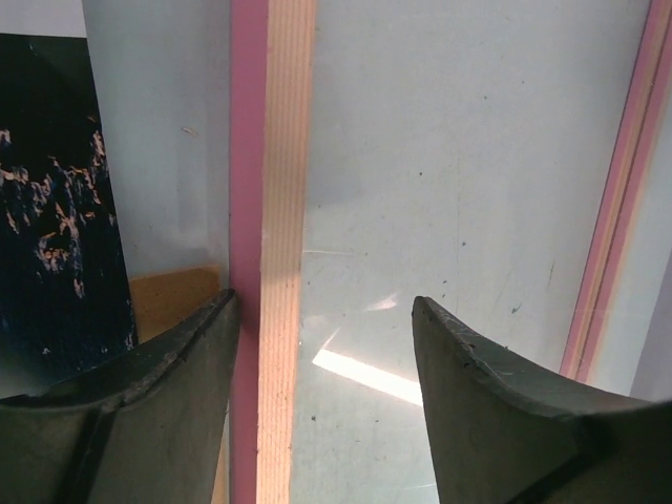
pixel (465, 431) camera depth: 3.5 inches
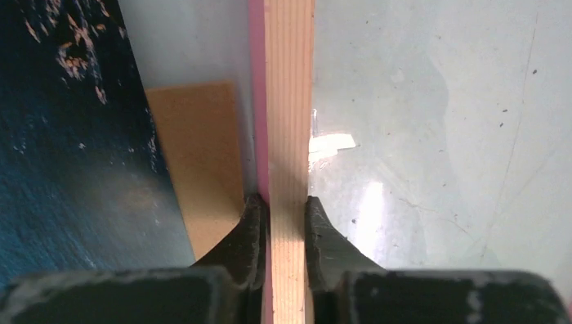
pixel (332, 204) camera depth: 6.6 inches
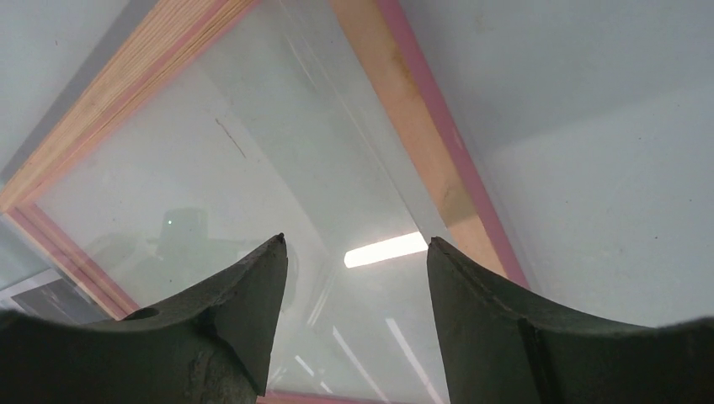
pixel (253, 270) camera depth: 4.1 inches
